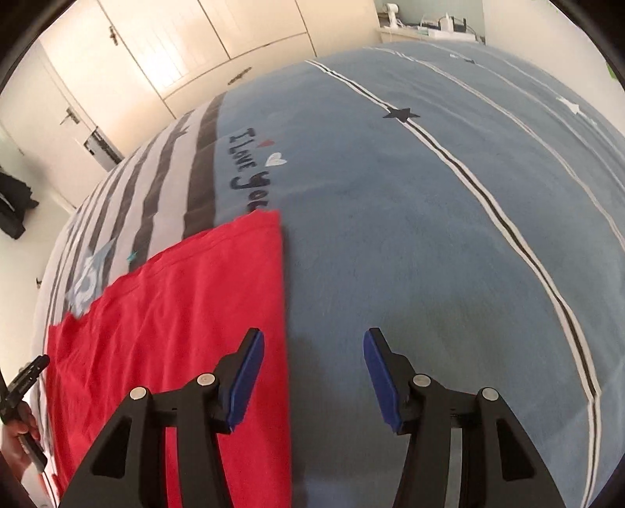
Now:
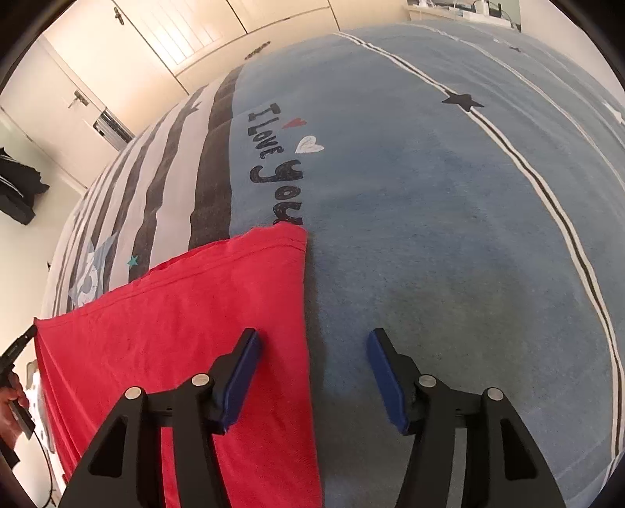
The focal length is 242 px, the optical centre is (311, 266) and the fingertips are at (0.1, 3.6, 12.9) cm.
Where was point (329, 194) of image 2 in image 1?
[289, 193]
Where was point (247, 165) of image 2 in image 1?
[228, 177]
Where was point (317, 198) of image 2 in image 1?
[281, 197]
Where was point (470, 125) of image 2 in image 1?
[405, 133]
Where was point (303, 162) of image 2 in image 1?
[270, 172]
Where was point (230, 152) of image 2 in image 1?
[214, 168]
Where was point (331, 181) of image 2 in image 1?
[291, 184]
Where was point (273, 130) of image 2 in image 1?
[249, 149]
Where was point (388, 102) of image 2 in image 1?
[339, 122]
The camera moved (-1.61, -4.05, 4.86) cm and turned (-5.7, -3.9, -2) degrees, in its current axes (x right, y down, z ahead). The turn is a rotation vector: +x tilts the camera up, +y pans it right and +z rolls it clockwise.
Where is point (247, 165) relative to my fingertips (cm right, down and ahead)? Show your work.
Same point in image 1: (228, 177)
Lens distortion: too large to triangulate
Depth ≈ 21.0 cm
Right of the camera ≈ -6.1 cm
Down from the camera ≈ -9.6 cm
From the fingertips = (right, down, depth) - fingertips = (-6.1, -9.6, 21.0) - (0.1, 3.6, 12.9) = (-6.2, -13.2, 8.1) cm
Would the fingertips close on that exact spot? no
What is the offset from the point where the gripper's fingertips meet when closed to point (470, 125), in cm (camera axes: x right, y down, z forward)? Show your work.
Same point in image 1: (405, 133)
Lens distortion: too large to triangulate
Depth ≈ 14.7 cm
Right of the camera ≈ 13.6 cm
Down from the camera ≈ -12.1 cm
From the fingertips = (right, down, depth) - fingertips = (13.6, -12.1, 14.7) - (0.1, 3.6, 12.9) = (13.5, -15.7, 1.8) cm
Would the fingertips close on that exact spot? no
